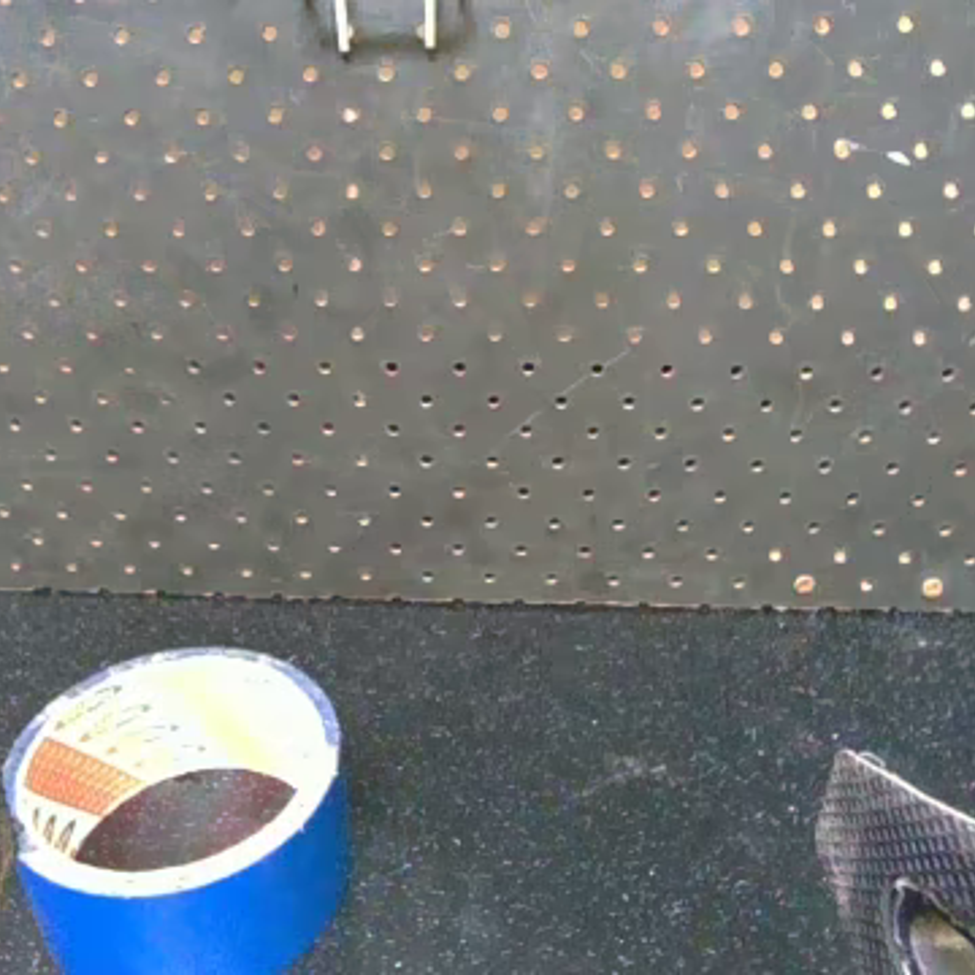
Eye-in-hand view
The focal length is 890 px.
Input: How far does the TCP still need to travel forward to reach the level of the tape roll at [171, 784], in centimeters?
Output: 14.1 cm
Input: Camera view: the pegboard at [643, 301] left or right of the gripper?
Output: right
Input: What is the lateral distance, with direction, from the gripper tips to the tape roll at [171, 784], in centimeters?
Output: left 8.5 cm
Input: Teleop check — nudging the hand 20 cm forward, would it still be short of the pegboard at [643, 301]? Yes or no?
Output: yes
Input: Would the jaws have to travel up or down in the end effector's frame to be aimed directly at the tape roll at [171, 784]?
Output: down
